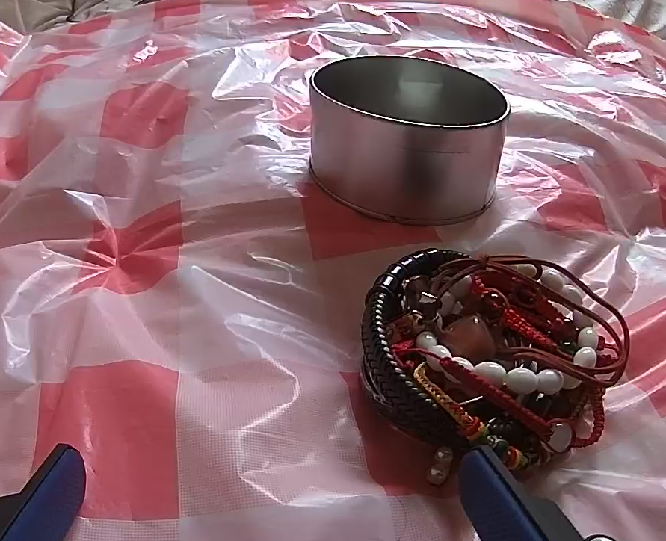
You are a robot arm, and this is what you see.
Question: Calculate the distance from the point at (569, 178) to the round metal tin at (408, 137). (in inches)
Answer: 4.9 in

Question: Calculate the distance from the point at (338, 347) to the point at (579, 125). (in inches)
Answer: 9.3 in

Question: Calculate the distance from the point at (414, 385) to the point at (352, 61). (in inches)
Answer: 7.4 in

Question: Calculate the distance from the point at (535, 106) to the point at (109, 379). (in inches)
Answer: 11.9 in

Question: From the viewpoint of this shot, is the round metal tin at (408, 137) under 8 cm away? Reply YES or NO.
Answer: NO

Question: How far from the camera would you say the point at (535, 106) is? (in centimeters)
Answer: 28.6 cm

